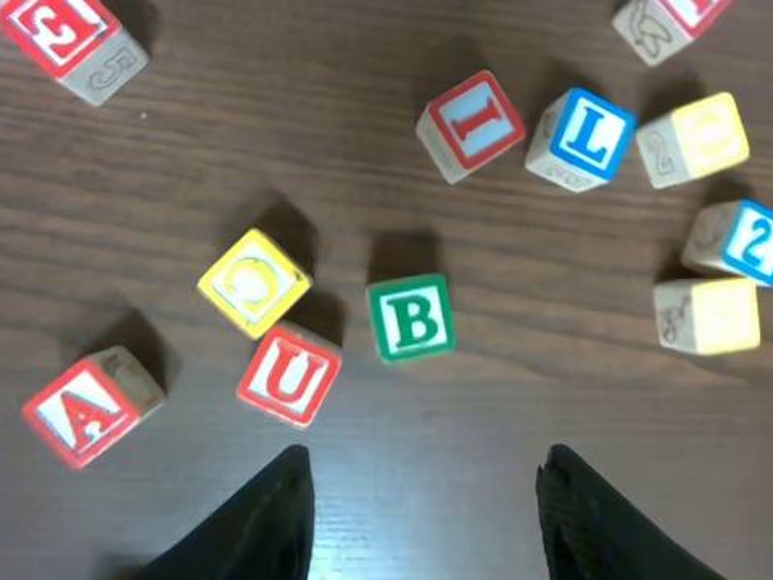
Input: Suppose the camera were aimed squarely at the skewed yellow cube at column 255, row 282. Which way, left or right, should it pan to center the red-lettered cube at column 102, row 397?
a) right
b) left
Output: b) left
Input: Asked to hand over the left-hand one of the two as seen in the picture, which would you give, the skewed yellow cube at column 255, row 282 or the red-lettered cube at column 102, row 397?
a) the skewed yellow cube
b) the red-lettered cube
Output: b) the red-lettered cube
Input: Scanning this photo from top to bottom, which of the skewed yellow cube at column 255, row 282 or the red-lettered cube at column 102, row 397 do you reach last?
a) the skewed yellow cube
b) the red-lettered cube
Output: b) the red-lettered cube
